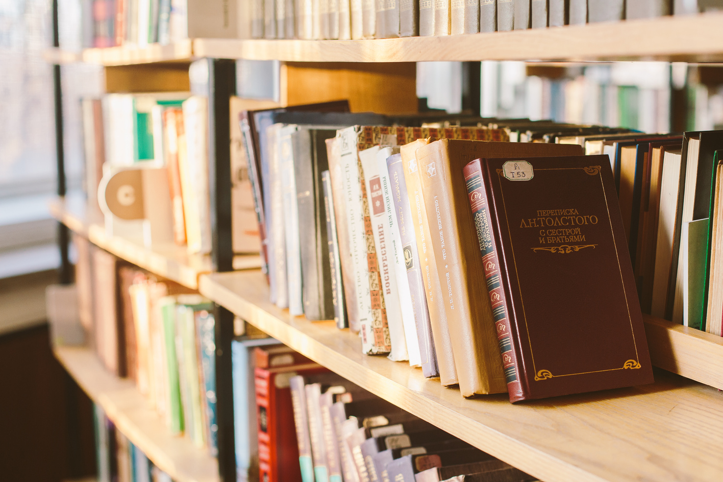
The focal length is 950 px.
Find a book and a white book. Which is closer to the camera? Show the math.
Book: at (466, 254), depth ≈ 76.4 cm
White book: at (359, 237), depth ≈ 88.4 cm
Depths: 76.4 < 88.4
Closer to the camera: book
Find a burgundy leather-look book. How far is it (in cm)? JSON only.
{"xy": [560, 275], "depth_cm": 76.2}
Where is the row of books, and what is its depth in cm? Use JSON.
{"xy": [420, 246], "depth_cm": 80.4}
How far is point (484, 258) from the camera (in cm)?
76.6
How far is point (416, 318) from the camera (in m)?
0.82
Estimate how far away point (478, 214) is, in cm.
76.6
